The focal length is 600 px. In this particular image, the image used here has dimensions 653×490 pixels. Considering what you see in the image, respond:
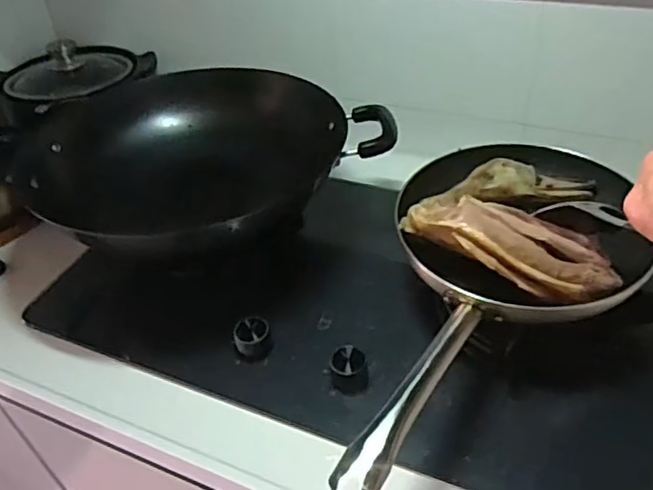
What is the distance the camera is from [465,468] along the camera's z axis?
579mm

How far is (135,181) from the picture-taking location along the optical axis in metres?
0.857

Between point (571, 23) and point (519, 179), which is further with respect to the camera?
point (571, 23)

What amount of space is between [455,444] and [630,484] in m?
0.160

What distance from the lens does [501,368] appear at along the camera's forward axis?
25.59 inches

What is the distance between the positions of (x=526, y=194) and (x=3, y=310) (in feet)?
2.251

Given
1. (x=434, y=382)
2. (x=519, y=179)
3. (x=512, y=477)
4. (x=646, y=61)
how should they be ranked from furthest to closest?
(x=646, y=61) > (x=519, y=179) > (x=512, y=477) > (x=434, y=382)

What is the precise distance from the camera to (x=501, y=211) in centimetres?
59.0

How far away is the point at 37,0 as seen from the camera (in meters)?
1.097

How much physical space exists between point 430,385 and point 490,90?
54.4 cm

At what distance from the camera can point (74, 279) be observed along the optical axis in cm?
83.3

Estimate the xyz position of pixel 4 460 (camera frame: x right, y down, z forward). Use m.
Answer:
(-0.712, 0.475, 1.333)

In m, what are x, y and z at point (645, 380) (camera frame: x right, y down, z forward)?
(0.324, 0.138, 0.614)

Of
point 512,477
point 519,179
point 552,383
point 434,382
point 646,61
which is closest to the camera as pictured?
point 434,382

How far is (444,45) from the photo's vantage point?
904mm

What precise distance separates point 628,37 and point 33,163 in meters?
0.798

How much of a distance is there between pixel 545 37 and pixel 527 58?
0.036 meters

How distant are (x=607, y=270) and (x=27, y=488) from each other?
130.7 cm

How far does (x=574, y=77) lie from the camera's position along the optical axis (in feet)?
2.791

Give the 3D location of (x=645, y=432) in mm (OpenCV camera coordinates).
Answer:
(308, 182, 584)

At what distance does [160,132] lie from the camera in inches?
33.66

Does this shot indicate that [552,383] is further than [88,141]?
No
